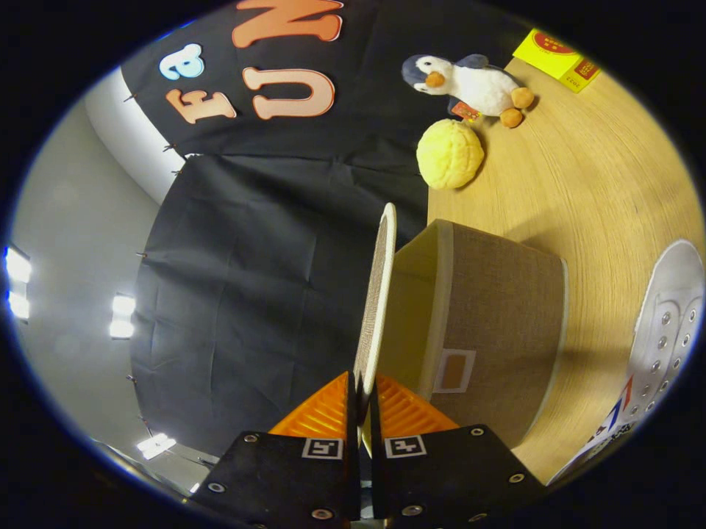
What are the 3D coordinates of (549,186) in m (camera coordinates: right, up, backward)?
(0.249, 0.119, -0.215)

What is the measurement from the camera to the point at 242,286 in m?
0.90

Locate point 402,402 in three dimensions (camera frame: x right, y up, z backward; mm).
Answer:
(23, -75, -95)

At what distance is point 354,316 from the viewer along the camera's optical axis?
2.877 ft

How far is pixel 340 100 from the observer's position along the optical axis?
605 mm

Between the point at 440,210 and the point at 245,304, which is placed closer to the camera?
the point at 440,210

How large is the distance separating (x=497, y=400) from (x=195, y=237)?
1212 millimetres

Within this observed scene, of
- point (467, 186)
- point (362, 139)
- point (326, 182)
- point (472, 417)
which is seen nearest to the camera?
point (472, 417)

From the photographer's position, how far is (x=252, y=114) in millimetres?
698

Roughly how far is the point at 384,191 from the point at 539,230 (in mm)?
774

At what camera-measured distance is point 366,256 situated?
3.069ft

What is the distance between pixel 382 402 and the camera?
0.10m

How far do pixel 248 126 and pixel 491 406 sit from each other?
3.819 ft

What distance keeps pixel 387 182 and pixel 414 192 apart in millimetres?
117

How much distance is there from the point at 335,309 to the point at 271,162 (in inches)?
32.01

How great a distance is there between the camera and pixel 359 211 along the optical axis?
0.97 m

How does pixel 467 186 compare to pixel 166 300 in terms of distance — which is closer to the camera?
pixel 467 186

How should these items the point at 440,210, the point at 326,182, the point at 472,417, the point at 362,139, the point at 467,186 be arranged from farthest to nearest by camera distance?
the point at 326,182
the point at 362,139
the point at 440,210
the point at 467,186
the point at 472,417

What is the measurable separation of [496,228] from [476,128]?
291mm

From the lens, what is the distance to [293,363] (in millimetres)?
824

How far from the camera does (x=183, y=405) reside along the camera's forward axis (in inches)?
28.88

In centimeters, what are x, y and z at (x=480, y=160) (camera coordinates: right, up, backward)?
(24.0, 23.0, -37.3)
